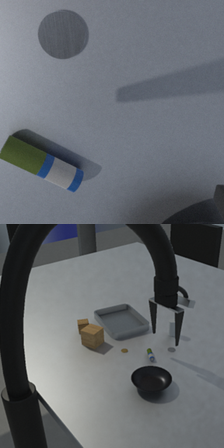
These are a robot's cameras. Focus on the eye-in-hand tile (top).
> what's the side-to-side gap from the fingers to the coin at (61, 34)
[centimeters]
1.7 cm to the left.
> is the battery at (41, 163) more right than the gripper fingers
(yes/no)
No.
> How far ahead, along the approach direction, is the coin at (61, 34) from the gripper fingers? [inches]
2.4 in.
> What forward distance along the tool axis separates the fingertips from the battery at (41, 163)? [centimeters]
5.0 cm.
